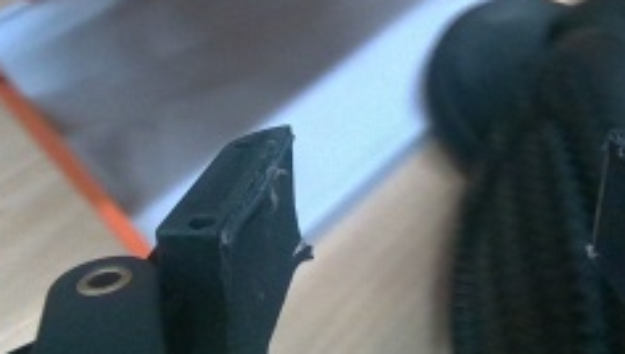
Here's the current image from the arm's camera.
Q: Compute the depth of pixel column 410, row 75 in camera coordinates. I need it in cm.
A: 28.7 centimeters.
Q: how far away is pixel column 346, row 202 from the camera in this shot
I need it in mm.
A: 252 millimeters.
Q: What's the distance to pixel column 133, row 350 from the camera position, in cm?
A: 6.1 centimeters.
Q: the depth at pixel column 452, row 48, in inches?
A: 10.2 inches.
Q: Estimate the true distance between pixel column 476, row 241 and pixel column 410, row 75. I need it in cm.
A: 11.2 centimeters.
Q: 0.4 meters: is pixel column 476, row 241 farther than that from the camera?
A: No.
